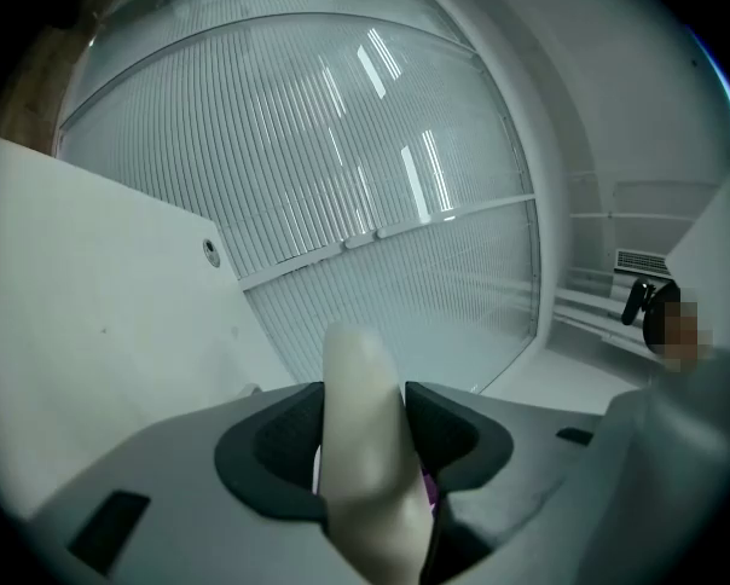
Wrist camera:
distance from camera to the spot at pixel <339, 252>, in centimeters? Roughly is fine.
Roughly 53 centimeters
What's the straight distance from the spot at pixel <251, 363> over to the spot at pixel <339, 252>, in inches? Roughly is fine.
Roughly 14 inches
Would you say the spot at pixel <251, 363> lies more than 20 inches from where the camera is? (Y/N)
N
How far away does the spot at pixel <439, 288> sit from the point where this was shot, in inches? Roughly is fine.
Roughly 28 inches
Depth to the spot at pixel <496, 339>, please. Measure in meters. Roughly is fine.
Roughly 0.95 meters
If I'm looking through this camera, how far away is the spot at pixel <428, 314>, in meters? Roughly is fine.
Roughly 0.71 meters
